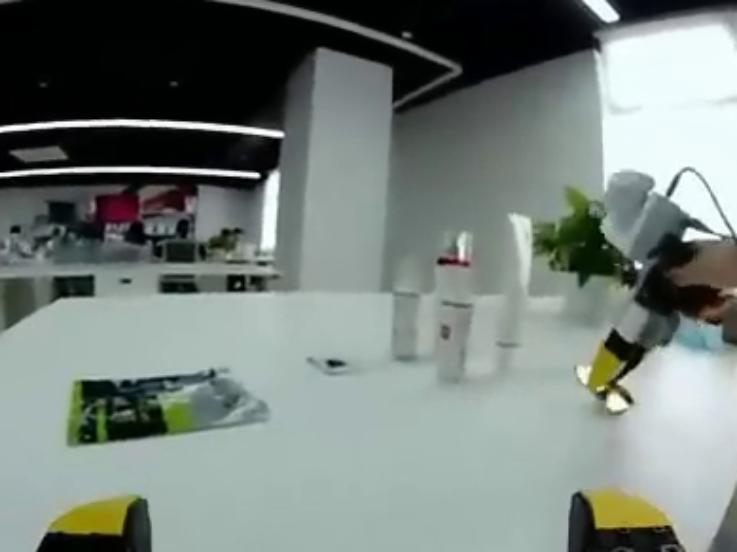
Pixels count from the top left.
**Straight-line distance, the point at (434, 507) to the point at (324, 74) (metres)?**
They're about 3.177 metres apart.

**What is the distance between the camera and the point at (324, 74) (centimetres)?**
Approximately 284.9 centimetres.

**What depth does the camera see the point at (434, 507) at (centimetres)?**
Somewhere near 18.9 centimetres.

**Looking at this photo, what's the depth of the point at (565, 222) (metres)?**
About 1.040 metres from the camera.

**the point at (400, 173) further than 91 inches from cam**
yes

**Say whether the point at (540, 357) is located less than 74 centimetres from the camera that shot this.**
yes

